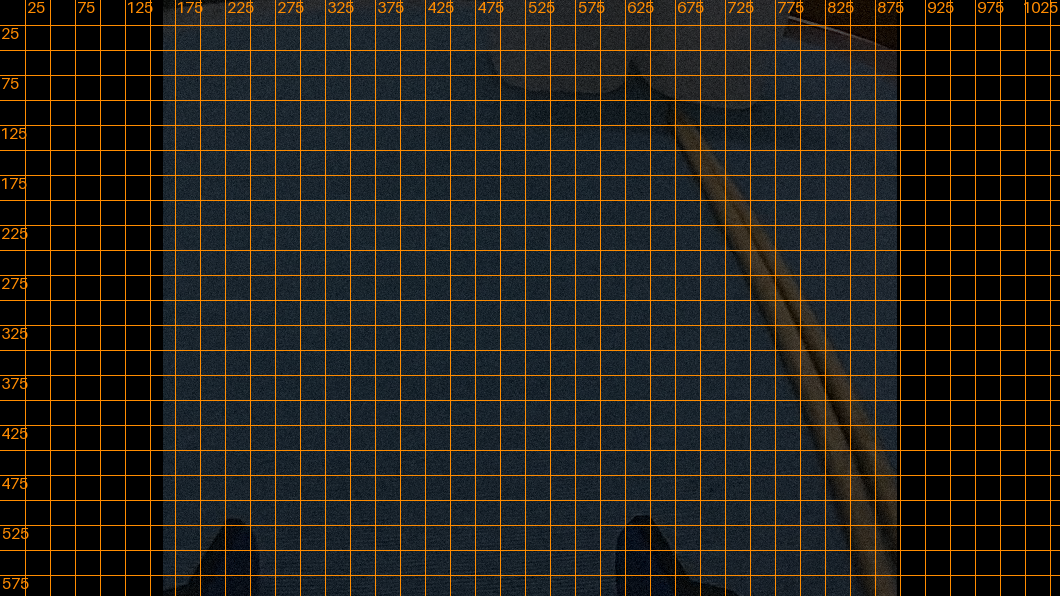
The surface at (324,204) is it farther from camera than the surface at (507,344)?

yes

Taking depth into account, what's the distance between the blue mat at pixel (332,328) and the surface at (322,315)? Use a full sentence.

The distance of the blue mat at pixel (332,328) from the surface at (322,315) is about 0.6 cm.

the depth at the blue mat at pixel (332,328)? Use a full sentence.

From the lens, the blue mat at pixel (332,328) is about 17.1 cm away.

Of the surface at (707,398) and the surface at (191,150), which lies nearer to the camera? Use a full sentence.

Looking at the surface at (707,398) and the surface at (191,150), what sits nearer the lens is the surface at (707,398).

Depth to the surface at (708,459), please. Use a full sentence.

The estimated depth of the surface at (708,459) from the camera is 15.6 cm.

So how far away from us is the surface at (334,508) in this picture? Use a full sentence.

Along the camera's viewing axis, the surface at (334,508) is 13.2 cm out.

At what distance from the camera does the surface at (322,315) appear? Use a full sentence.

Measured from the camera, the surface at (322,315) is 17.5 cm away.

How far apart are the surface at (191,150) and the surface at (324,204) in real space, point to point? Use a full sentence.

The distance separating the surface at (191,150) and the surface at (324,204) is roughly 7.5 cm.

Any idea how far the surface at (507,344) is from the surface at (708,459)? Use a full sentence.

The distance from the surface at (507,344) to the surface at (708,459) is 6.2 cm.

